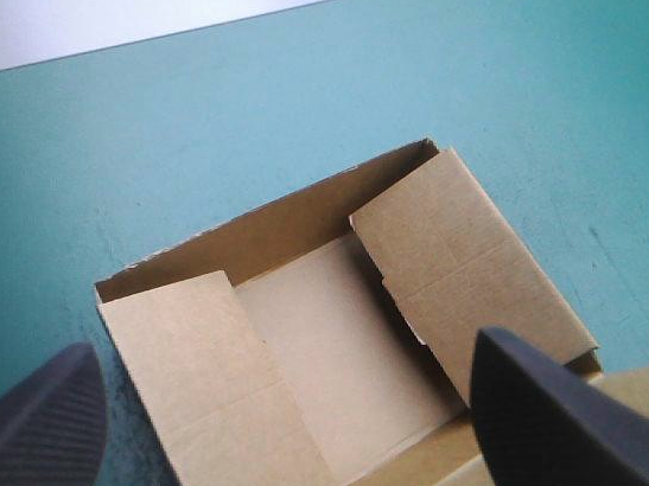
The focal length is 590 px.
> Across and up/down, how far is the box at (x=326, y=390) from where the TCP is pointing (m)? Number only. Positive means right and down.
(0.038, 0.221)
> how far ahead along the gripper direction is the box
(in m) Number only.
0.294
